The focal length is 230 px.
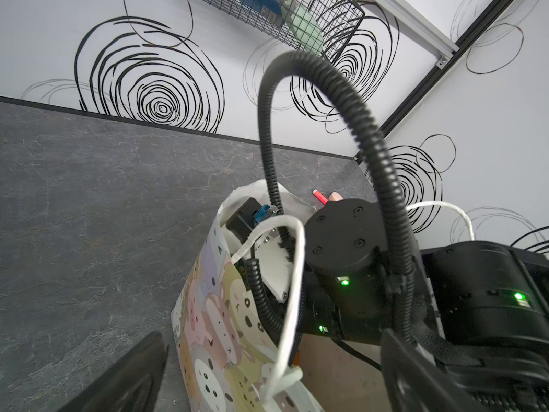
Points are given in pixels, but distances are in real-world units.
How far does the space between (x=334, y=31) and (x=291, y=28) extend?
283 millimetres

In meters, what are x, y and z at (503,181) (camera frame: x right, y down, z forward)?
(0.618, -0.061, 0.622)

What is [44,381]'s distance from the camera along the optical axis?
10.31 inches

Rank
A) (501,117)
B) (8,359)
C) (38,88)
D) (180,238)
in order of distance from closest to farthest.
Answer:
(8,359)
(180,238)
(38,88)
(501,117)

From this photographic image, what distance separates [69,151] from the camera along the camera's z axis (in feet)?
1.397

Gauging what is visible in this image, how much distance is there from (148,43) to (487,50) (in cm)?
88.5

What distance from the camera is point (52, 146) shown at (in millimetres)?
416

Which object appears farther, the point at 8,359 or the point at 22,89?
the point at 22,89

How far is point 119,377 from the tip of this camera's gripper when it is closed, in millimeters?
54

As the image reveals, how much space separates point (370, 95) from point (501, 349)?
772 millimetres

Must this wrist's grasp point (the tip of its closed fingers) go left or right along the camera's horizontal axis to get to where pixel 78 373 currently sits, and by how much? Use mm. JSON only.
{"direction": "left", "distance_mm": 238}

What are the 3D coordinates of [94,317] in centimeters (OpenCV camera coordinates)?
(-24.6, 14.3, 31.2)

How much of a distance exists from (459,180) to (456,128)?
14.9 centimetres

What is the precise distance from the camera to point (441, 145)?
748 mm

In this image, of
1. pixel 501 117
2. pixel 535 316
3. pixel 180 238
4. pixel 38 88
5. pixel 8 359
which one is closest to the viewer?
pixel 535 316

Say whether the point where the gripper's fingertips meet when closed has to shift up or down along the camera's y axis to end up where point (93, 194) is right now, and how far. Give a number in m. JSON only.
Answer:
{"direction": "up", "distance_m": 0.071}

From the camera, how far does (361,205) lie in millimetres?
162

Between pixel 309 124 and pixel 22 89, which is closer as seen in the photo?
pixel 22 89

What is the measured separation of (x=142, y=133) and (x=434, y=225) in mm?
887

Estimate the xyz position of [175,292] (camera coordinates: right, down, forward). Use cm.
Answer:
(-16.2, 13.2, 37.4)

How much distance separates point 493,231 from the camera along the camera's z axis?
0.636m

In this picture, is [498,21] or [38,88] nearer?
[38,88]

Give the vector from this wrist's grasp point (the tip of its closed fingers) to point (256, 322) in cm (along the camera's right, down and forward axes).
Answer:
(-1.3, 2.6, 6.8)

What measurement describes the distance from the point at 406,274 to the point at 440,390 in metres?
0.048

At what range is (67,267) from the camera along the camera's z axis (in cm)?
32.9

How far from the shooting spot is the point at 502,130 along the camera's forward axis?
62.6 centimetres

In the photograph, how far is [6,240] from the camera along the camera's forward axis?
0.316m
